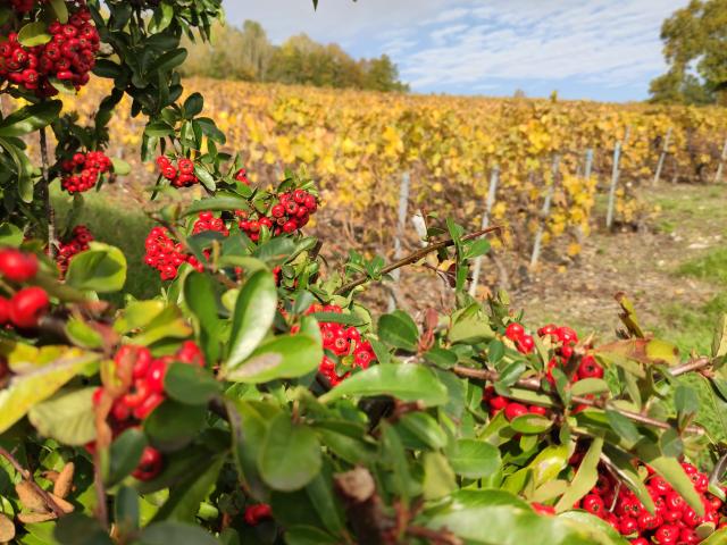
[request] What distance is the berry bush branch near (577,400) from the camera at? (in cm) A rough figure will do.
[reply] 26
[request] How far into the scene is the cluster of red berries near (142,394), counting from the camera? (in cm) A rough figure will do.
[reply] 20
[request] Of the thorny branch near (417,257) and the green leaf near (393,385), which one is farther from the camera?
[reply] thorny branch
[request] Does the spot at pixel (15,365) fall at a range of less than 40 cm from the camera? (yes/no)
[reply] Yes.
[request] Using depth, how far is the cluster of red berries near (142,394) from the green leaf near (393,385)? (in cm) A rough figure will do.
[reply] 7
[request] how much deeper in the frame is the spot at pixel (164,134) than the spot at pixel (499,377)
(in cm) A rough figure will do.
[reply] 22
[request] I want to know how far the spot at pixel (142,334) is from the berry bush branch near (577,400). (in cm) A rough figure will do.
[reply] 15
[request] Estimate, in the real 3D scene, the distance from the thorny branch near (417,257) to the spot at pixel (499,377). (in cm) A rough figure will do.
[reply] 13
